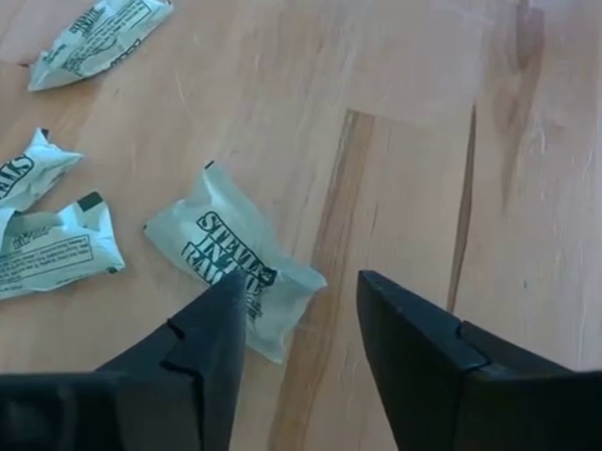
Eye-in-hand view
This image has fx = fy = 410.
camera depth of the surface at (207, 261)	5 in
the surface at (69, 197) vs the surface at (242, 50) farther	the surface at (242, 50)
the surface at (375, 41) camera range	6 in
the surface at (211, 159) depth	5 in
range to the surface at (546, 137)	6 in
